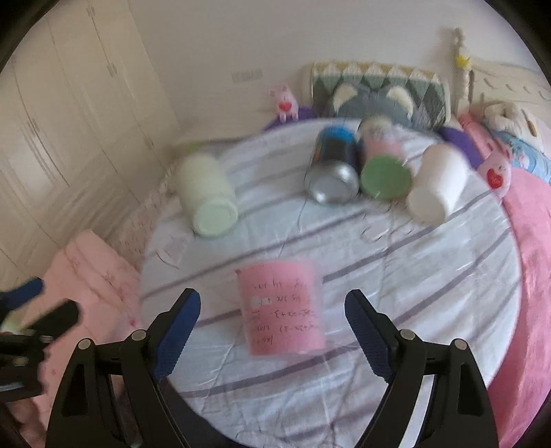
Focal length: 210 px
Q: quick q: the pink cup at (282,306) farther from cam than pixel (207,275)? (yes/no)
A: no
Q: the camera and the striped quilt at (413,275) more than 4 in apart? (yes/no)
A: yes
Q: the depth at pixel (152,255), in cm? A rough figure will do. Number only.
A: 27
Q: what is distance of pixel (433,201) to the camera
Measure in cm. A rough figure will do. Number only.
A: 17
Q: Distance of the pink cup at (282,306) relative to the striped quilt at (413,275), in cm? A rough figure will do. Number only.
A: 13
